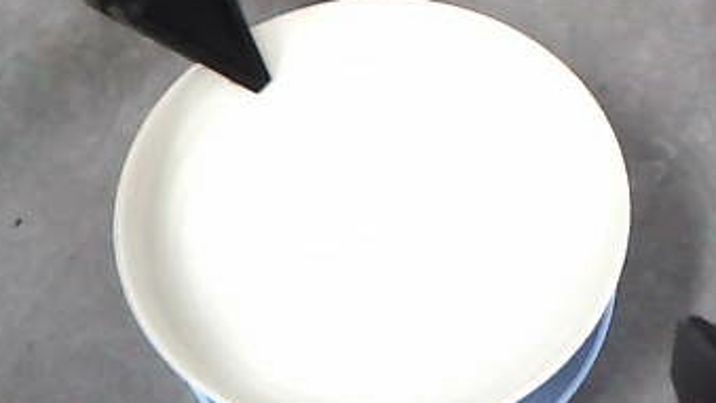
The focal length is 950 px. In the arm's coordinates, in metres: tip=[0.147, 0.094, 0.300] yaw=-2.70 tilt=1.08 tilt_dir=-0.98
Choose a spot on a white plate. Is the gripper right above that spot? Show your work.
White plate: at (381, 222)
Where the gripper would land: below the image
Error right in the image ≈ -0.032 m
Error up in the image ≈ 0.163 m
Image right, in the arm's axes = (cos(yaw), sin(yaw)) = (cos(-2.70), sin(-2.70)) = (-0.904, -0.427)
Image up, in the arm's axes = (-sin(yaw), cos(yaw)) = (0.427, -0.904)
Move = error right × image right + error up × image up = -0.032 × (-0.904, -0.427) + 0.163 × (0.427, -0.904) = (0.099, -0.134) m
New position = tip + move = (0.147, 0.094) + (0.099, -0.134) = (0.246, -0.040) m
Length of the move = √(0.099² + (-0.134)²) = 0.167 m
Lined up (within 0.02 m)? 0.167 ≥ 0.02, so no
